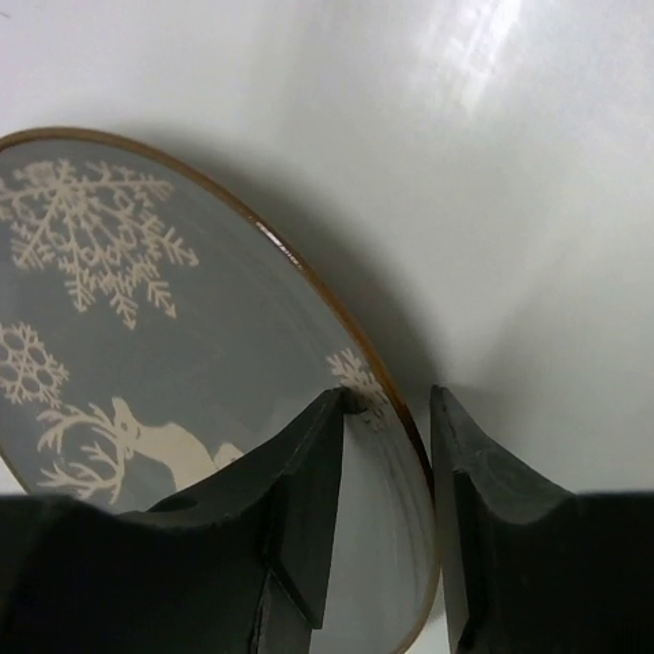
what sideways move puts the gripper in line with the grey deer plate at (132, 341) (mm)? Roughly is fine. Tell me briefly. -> 89 mm left, roughly.
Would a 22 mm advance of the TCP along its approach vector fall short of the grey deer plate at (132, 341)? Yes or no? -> yes
